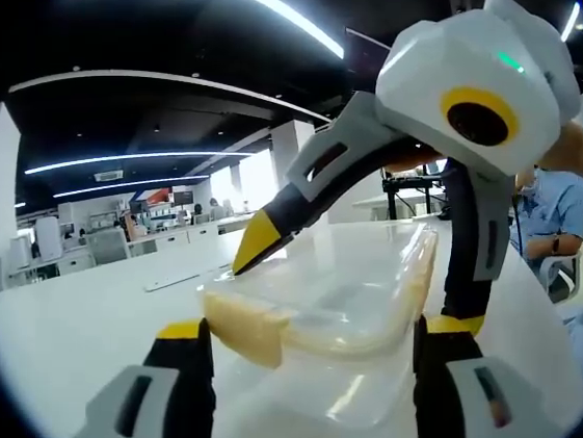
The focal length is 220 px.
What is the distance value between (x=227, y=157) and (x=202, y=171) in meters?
0.87

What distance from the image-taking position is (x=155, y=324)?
215mm

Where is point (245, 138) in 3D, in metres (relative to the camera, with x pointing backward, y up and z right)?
(-5.131, 1.979, -1.158)

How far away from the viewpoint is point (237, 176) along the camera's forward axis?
5566 mm

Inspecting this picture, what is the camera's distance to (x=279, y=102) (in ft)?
11.17

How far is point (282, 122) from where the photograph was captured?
4497mm

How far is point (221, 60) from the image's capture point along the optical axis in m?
2.27

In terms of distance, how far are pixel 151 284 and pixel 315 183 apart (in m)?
0.44

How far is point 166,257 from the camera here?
0.69 metres

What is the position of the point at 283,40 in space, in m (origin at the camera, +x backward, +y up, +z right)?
(-2.107, 2.270, -0.156)

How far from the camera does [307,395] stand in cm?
10.4

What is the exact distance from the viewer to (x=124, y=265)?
0.62 meters

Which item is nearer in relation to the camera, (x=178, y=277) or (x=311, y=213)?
(x=311, y=213)

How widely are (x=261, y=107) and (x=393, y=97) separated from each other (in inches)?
165.73

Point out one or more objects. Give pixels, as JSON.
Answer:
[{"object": "white tabletop", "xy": [83, 323]}, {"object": "clear storage box", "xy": [333, 312]}]

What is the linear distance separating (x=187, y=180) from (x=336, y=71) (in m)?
4.88

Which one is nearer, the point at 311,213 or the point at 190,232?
the point at 311,213
